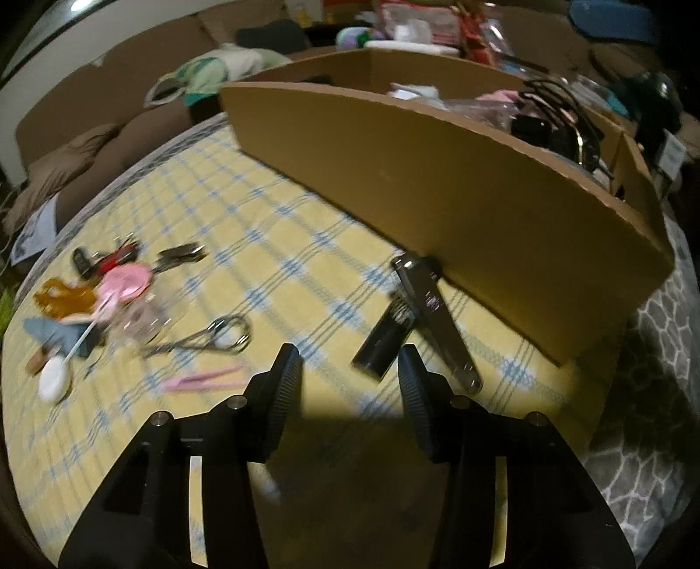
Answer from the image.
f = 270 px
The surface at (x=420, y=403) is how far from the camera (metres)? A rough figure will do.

0.08

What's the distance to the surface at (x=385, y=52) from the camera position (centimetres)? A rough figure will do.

26

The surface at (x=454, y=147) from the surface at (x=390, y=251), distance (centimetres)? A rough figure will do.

8

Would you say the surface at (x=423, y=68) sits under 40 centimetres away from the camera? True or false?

true

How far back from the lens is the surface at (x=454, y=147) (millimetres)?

89

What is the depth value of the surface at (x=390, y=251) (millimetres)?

165

